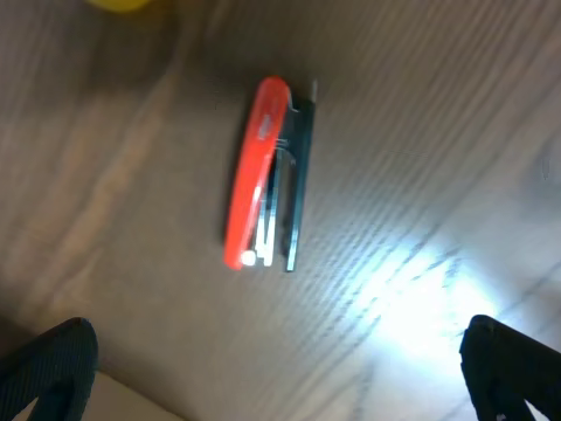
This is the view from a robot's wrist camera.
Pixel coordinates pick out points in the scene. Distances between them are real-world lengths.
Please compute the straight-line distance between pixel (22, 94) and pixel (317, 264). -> Around 19.7cm.
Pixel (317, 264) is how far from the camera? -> Around 22.5cm.
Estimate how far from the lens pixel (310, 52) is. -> Around 19.8cm.
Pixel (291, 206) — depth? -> Around 21.6cm.
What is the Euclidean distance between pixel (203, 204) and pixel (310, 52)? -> Around 10.2cm.
